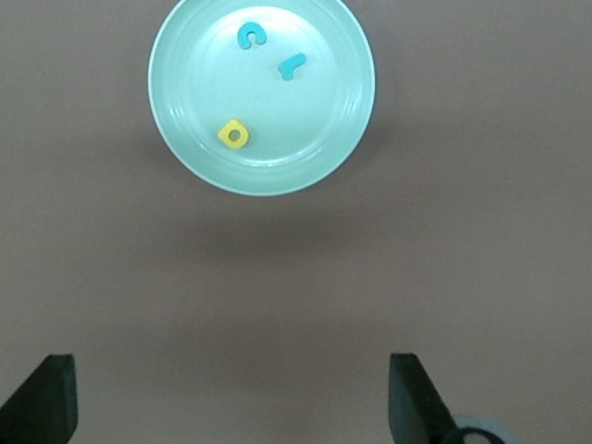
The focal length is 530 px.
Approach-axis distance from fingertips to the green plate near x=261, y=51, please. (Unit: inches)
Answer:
12.7 in
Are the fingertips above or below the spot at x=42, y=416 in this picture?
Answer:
above
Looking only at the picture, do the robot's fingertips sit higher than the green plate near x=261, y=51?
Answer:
no
